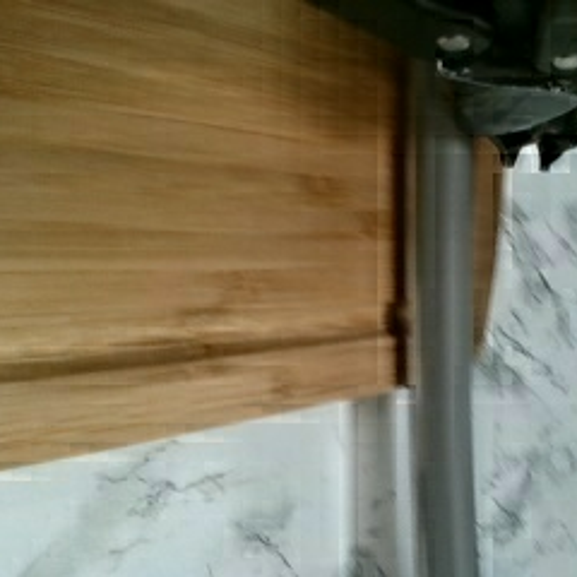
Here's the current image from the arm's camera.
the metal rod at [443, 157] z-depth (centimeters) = 18.1
